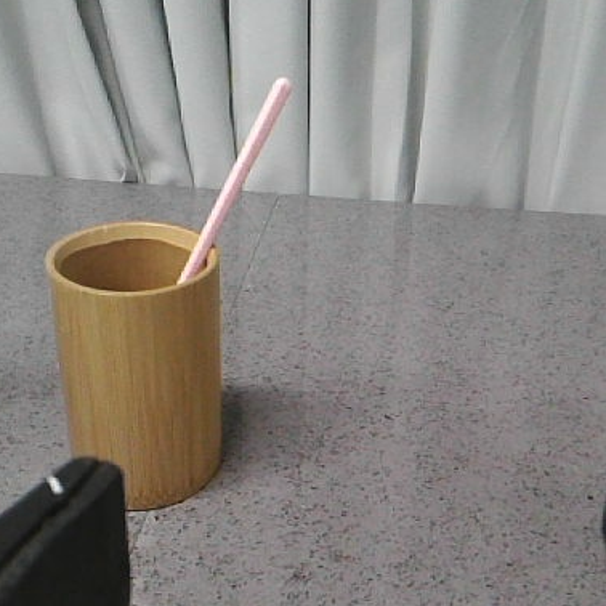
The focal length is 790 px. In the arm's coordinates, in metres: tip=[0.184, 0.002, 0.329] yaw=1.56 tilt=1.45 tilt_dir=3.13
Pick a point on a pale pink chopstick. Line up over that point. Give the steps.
Pale pink chopstick: at (281, 87)
Going straight down, the gripper lands: below the picture
Offset right in the picture ≈ -0.034 m
Offset up in the picture ≈ 0.291 m
Picture right, in the arm's axes = (cos(yaw), sin(yaw)) = (cos(1.56), sin(1.56)) = (0.011, 1.000)
Picture up, in the arm's axes = (-sin(yaw), cos(yaw)) = (-1.000, 0.011)
Move = offset right × picture right + offset up × picture up = -0.034 × (0.011, 1.000) + 0.291 × (-1.000, 0.011) = (-0.291, -0.031) m
New position = tip + move = (0.184, 0.002) + (-0.291, -0.031) = (-0.107, -0.029) m
Distance to move = √((-0.291)² + (-0.031)²) = 0.293 m
Lined up to begin with (within 0.02 m)? 0.293 ≥ 0.02, so no
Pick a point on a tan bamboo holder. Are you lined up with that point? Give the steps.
Tan bamboo holder: at (138, 335)
Going straight down, the gripper lands: below the picture
Offset right in the picture ≈ -0.099 m
Offset up in the picture ≈ 0.227 m
Picture right, in the arm's axes = (cos(yaw), sin(yaw)) = (cos(1.56), sin(1.56)) = (0.011, 1.000)
Picture up, in the arm's axes = (-sin(yaw), cos(yaw)) = (-1.000, 0.011)
Move = offset right × picture right + offset up × picture up = -0.099 × (0.011, 1.000) + 0.227 × (-1.000, 0.011) = (-0.228, -0.097) m
New position = tip + move = (0.184, 0.002) + (-0.228, -0.097) = (-0.044, -0.095) m
Distance to move = √((-0.228)² + (-0.097)²) = 0.248 m
Lined up (within 0.02 m)? 0.248 ≥ 0.02, so no
